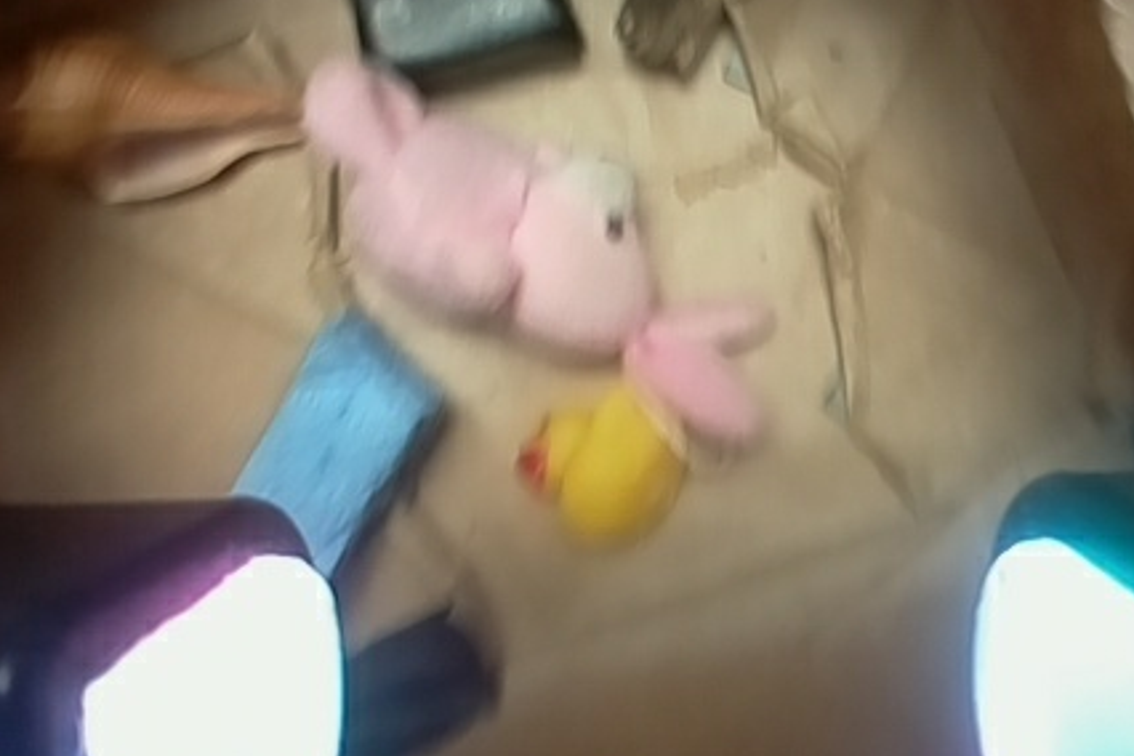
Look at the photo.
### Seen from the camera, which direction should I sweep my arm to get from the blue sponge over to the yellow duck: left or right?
right

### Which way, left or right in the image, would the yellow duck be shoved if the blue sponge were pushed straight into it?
right

